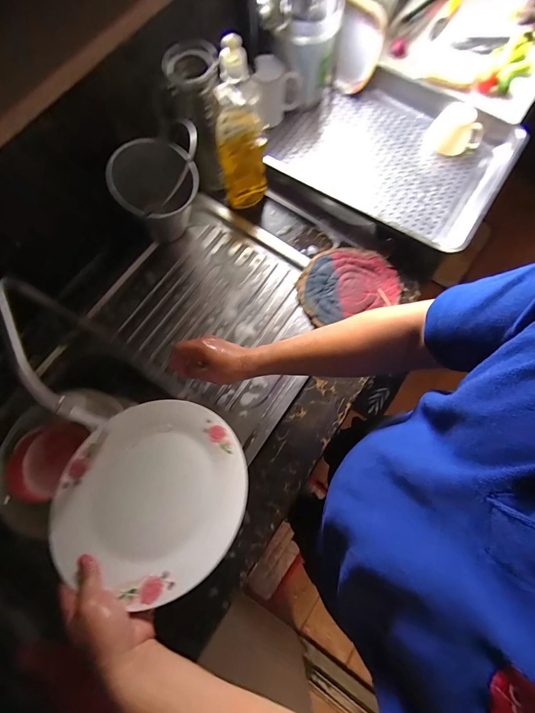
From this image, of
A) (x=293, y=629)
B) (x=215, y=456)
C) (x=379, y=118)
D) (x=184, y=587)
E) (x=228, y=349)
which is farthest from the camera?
(x=293, y=629)

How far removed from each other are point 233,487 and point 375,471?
0.188m

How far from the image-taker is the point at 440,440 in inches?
10.47

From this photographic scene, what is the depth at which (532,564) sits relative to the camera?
0.486ft

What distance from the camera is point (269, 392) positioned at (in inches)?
22.70

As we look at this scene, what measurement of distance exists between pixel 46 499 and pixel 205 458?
24.1 cm

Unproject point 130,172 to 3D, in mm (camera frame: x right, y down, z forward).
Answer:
(-246, -330, 559)

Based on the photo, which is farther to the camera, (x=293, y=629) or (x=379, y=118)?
(x=293, y=629)

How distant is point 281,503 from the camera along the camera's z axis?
1.733 feet

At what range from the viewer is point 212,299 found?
1.997ft

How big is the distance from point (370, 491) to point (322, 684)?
134.5 centimetres

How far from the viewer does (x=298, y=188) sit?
0.639 meters

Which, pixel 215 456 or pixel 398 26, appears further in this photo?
pixel 398 26

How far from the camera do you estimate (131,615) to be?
0.331 meters

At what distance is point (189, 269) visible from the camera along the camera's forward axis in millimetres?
621

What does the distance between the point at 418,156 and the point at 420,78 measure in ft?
0.690

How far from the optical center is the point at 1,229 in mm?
577

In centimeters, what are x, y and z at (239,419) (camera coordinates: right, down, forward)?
(-5.0, 11.4, 56.2)

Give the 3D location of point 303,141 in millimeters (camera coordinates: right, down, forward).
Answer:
(81, -488, 708)

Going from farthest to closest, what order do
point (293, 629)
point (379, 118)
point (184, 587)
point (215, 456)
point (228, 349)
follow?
point (293, 629)
point (379, 118)
point (228, 349)
point (215, 456)
point (184, 587)

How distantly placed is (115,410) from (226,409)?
0.186m

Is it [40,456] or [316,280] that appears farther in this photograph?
[316,280]

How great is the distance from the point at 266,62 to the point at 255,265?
1.343 feet
